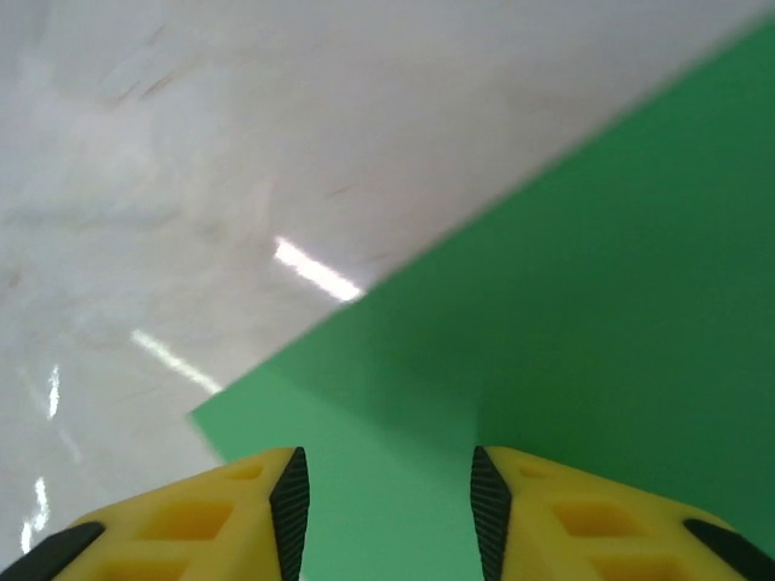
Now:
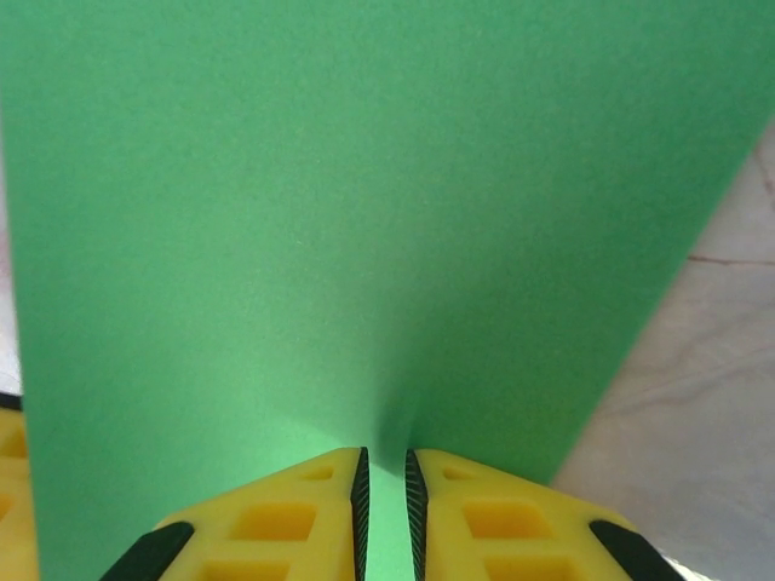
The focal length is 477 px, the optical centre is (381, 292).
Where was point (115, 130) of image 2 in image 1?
out of view
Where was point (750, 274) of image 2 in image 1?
out of view
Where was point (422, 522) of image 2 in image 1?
on the gripper
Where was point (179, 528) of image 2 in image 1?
on the gripper
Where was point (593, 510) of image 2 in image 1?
on the gripper
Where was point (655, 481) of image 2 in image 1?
out of view
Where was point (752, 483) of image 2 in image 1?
out of view
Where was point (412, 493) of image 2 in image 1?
on the gripper
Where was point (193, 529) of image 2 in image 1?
on the gripper
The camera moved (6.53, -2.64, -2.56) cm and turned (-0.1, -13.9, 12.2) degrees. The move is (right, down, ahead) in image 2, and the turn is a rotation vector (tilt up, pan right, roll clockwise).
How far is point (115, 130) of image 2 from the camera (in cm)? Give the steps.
Same point in image 1: out of view, so can't triangulate
Estimated depth ≈ 8.9 cm
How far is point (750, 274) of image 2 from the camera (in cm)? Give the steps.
Same point in image 1: out of view, so can't triangulate
Estimated depth ≈ 5.3 cm
